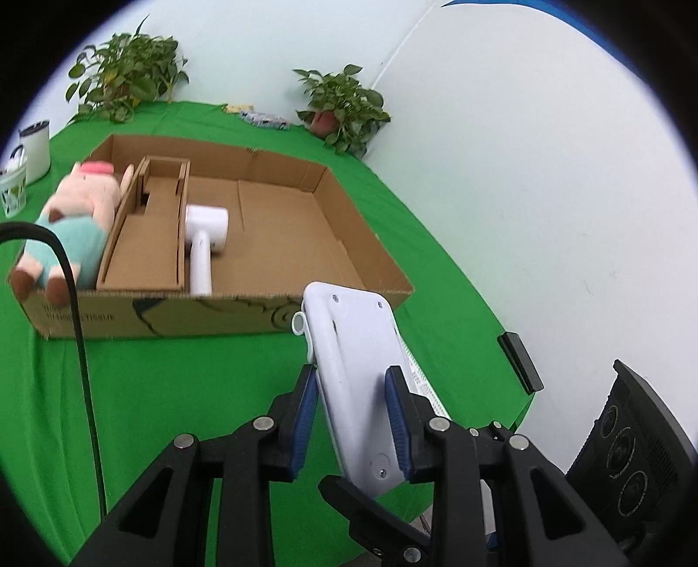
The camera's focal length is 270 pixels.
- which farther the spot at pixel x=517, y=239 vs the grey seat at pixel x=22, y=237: can't see any grey seat
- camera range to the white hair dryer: 26 cm
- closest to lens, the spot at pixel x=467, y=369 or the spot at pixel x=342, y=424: the spot at pixel x=342, y=424
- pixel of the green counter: x=183, y=392
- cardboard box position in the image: x=244, y=314
